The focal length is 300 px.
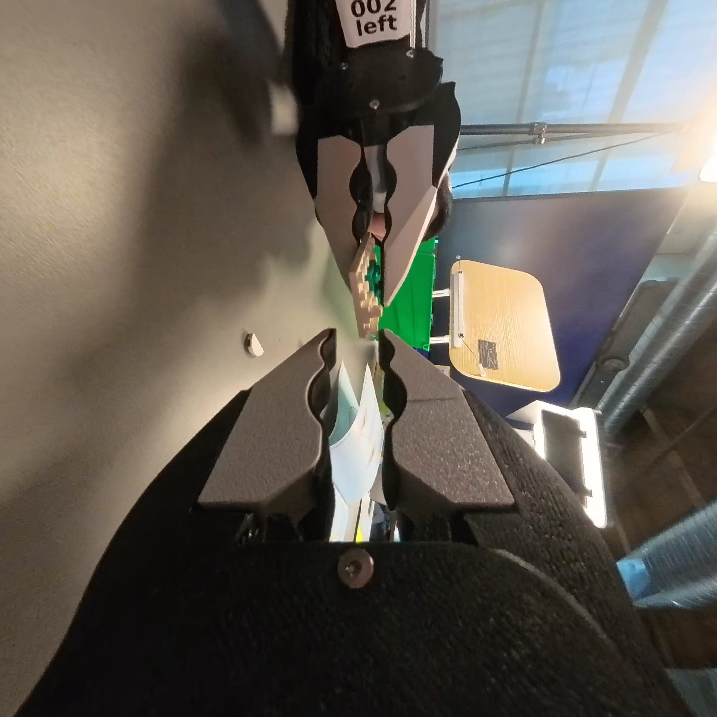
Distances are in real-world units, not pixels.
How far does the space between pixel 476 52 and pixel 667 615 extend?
202.95 inches

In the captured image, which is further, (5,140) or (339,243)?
(339,243)

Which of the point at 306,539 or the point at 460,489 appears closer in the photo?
the point at 460,489

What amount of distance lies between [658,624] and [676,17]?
194.75 inches

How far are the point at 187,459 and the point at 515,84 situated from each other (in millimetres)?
3040

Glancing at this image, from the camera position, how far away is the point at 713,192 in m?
2.095

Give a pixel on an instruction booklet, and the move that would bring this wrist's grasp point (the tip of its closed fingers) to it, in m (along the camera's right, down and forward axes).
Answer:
[357,434], offset (-0.001, 0.093, 0.161)

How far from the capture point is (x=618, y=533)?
3.475 metres

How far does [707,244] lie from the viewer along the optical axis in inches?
79.83

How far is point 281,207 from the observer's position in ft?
0.670

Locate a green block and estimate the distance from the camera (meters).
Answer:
(411,295), 0.398 meters

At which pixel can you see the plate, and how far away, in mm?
(365,306), 128 mm

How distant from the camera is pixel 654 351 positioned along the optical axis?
2.526m

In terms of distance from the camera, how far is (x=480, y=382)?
2086 mm

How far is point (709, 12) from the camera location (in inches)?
68.22

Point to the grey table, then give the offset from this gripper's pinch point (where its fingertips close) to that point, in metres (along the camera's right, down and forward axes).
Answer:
(116, 271), offset (-0.079, -0.015, -0.054)

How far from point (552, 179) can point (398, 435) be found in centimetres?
325.1

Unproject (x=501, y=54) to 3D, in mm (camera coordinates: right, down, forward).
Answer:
(964, -2048, 2026)

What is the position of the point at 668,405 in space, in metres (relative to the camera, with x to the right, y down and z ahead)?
(2.992, 0.452, 2.902)

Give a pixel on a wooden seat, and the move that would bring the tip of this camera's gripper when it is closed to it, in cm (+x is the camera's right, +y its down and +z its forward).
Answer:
[504, 326], offset (33.3, -6.0, 53.0)

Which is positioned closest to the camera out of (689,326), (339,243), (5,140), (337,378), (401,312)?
(5,140)

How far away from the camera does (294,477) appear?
68 mm
